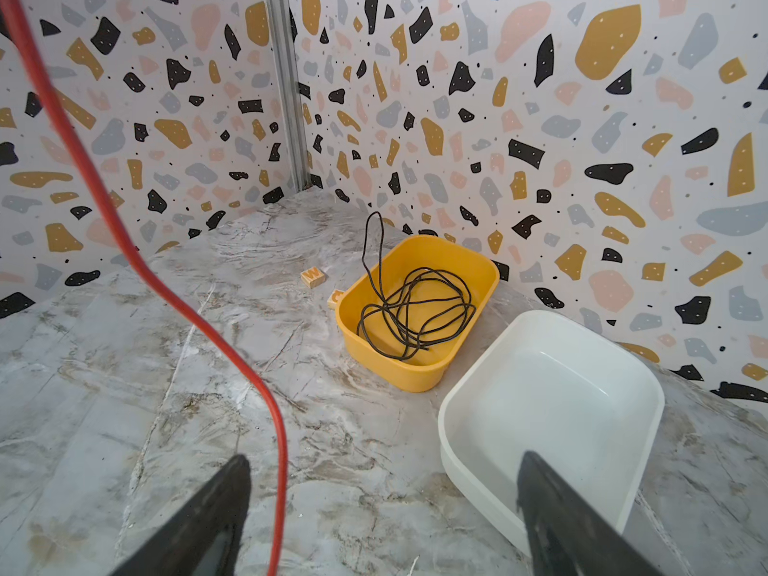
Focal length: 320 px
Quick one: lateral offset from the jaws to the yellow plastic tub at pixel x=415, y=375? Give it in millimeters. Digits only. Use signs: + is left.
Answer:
-38
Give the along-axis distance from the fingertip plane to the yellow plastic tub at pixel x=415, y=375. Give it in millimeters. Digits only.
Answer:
217
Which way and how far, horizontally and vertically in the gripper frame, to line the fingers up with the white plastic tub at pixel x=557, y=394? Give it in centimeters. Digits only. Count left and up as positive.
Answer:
(-21.9, -20.9)
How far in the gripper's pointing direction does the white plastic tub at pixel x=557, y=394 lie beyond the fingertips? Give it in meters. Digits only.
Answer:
0.240
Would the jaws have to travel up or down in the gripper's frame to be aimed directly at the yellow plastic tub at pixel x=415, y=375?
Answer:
down
